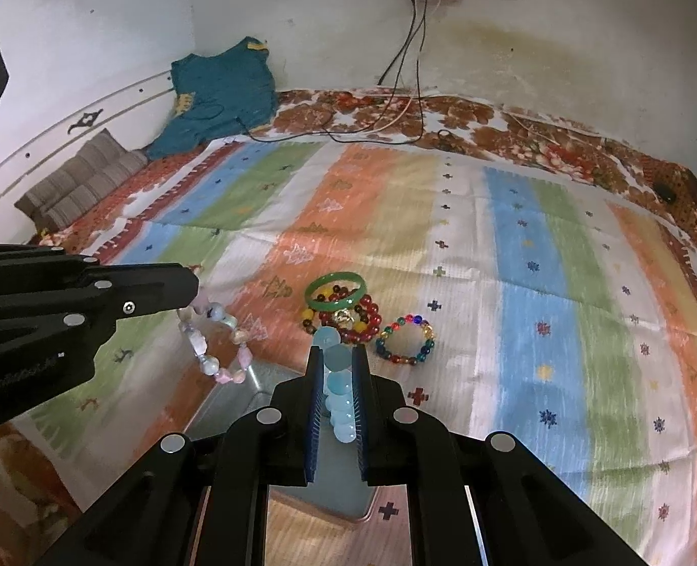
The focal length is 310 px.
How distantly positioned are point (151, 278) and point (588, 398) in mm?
395

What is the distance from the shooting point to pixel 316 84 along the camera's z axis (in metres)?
0.973

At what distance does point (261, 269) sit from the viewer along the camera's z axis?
1.327 feet

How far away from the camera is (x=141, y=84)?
0.769 meters

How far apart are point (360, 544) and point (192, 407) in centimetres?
19.8

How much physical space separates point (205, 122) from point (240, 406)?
88.2 centimetres

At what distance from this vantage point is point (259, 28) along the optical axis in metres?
0.855

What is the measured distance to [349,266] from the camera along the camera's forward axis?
409mm

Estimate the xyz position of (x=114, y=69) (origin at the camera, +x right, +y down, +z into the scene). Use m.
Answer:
(-0.797, -0.735, 0.645)

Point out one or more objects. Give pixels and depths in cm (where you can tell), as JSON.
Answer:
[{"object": "pastel pink-and-lilac bead bracelet", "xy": [219, 344]}, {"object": "grey metal tray", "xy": [262, 382], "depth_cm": 25.5}]

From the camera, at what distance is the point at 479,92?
80.9 centimetres

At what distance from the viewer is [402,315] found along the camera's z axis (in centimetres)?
34.9

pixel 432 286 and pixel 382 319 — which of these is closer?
pixel 382 319

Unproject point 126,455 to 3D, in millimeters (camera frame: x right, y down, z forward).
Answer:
(-210, 165, 207)

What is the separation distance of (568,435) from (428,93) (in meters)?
0.997

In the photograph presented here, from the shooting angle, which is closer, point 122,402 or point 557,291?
point 122,402

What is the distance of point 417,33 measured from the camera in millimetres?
741

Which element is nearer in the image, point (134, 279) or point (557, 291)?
point (134, 279)
